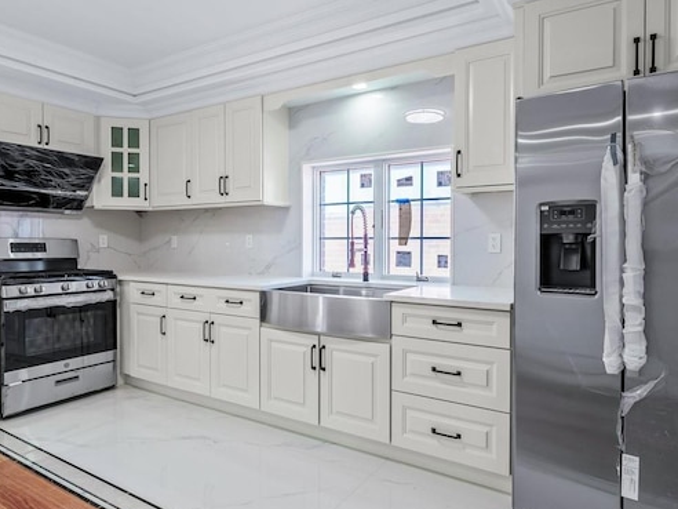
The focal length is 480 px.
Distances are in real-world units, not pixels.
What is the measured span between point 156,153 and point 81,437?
2.25 metres

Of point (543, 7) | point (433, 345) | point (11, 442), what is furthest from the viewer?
point (11, 442)

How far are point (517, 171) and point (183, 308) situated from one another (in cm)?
244

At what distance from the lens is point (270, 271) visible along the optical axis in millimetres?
3830

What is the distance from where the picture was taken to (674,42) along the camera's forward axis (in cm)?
169

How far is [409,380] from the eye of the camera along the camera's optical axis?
2.41 meters

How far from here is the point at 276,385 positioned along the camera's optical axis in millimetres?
2927

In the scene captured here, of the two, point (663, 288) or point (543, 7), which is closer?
point (663, 288)

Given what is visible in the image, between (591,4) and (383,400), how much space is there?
202cm

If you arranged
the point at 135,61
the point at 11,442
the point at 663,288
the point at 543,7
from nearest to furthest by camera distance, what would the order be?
the point at 663,288 → the point at 543,7 → the point at 11,442 → the point at 135,61

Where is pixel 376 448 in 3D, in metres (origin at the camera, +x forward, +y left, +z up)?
(2.62, -0.21, -1.06)

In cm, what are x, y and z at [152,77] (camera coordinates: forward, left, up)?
(373, 142, 135)

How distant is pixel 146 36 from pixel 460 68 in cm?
204

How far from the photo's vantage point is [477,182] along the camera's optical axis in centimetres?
253

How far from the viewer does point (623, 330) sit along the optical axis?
1.66 metres

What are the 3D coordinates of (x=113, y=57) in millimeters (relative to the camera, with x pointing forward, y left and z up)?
(3543, 1627, 1427)

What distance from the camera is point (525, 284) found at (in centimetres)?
188

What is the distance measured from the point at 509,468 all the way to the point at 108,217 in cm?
382

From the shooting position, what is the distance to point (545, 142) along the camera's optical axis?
1829 mm

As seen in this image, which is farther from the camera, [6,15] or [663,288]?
[6,15]

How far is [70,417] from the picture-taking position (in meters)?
3.18

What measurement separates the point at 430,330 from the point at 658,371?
3.18ft

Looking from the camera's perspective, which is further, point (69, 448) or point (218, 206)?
point (218, 206)
